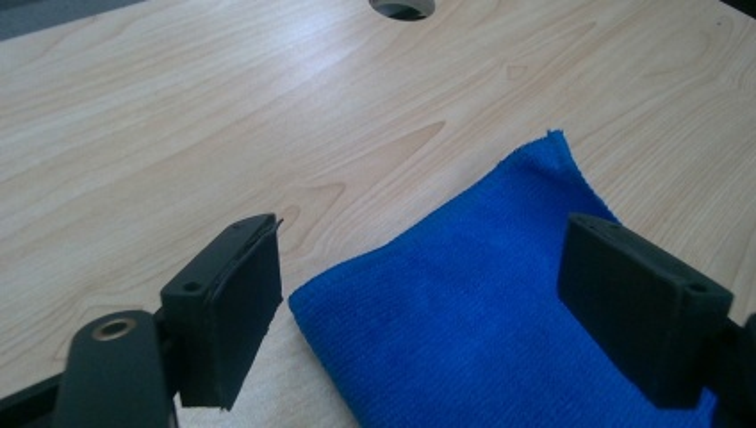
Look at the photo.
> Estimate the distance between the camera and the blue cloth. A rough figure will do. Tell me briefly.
The depth is 6 inches.
